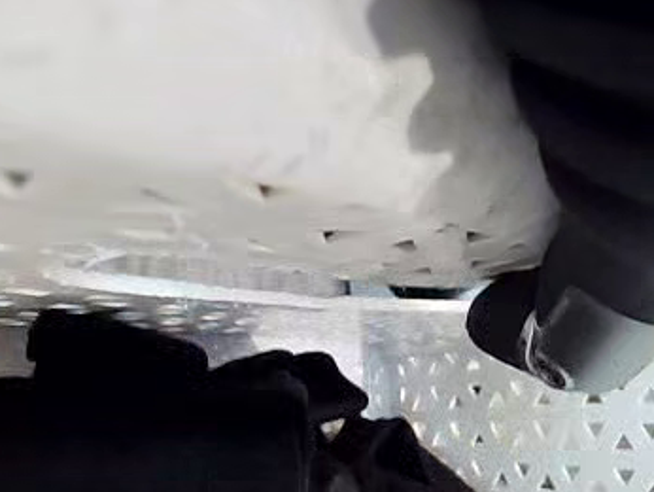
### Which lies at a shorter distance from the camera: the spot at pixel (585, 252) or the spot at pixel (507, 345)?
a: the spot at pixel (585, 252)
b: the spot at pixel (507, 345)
a: the spot at pixel (585, 252)

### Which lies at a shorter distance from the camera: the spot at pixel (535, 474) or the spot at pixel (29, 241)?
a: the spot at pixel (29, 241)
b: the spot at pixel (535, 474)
a: the spot at pixel (29, 241)

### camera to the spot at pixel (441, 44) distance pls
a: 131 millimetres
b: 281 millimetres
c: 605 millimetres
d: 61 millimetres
d: 61 millimetres

